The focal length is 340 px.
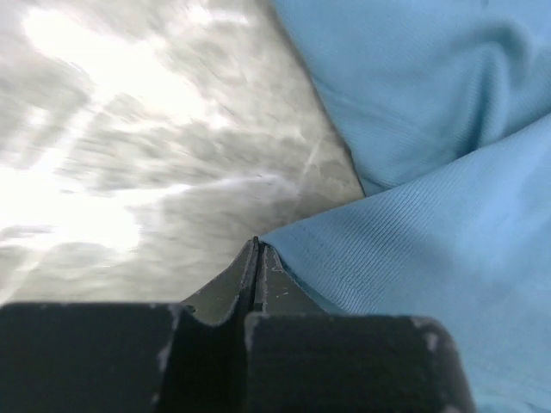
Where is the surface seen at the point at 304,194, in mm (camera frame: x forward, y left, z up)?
(164, -15, 7)

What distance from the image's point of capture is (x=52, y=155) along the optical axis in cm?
13.8

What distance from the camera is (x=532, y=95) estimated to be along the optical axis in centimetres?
16.9

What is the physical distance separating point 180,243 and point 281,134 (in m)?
0.069

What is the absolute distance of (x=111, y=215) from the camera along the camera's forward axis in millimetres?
147

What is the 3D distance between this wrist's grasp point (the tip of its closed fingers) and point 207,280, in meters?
0.033

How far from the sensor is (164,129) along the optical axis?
14.5 cm

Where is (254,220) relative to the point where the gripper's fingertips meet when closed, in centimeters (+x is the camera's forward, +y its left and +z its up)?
(1.2, 0.4, 1.2)

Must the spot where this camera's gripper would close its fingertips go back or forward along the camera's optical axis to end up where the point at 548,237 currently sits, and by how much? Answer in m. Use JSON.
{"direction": "forward", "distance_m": 0.022}

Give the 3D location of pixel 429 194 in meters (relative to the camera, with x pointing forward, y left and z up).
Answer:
(0.147, -0.068, 0.006)

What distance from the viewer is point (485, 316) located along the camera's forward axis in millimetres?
168

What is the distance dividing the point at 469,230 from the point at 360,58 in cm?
9.2

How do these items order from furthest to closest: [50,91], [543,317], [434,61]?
[543,317], [434,61], [50,91]

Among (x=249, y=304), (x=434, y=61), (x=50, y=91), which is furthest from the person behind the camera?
(x=434, y=61)

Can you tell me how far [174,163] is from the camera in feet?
0.488

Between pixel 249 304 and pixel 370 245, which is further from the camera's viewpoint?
pixel 370 245

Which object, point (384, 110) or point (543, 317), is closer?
point (384, 110)

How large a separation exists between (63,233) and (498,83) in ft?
0.693

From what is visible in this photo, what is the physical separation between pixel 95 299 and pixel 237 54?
0.415 feet

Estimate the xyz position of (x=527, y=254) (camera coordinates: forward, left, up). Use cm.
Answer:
(16.9, -12.8, -2.3)

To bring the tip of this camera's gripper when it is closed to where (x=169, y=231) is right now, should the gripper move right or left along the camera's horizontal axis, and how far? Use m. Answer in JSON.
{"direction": "left", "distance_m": 0.042}

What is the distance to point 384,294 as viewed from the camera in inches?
5.98

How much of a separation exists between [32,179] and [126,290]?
0.061 m

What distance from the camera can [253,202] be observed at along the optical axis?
0.159m

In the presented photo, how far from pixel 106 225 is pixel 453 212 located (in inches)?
6.06

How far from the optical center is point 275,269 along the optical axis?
0.352 feet
